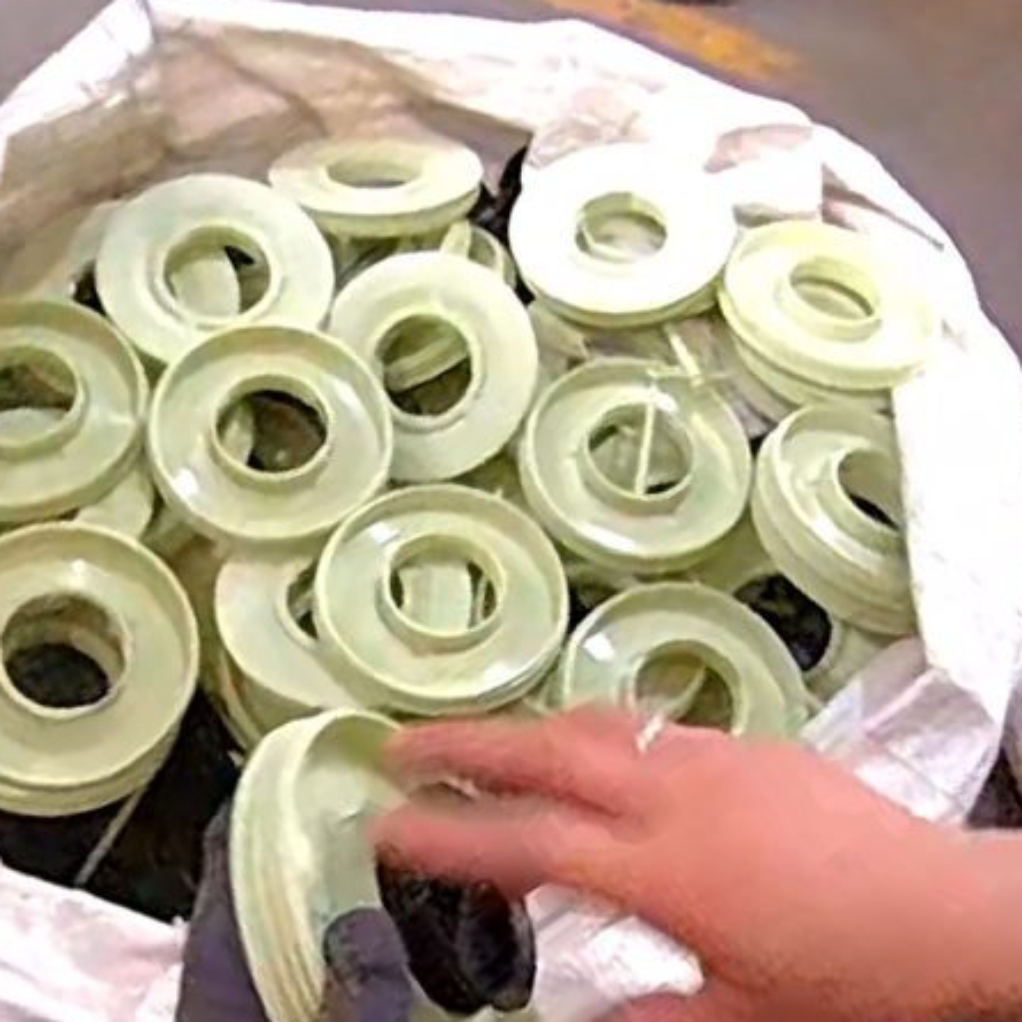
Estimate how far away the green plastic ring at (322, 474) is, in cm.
76.6
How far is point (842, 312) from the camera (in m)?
0.83
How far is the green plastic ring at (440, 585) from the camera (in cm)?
74.2
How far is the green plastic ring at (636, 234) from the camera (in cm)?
85.9
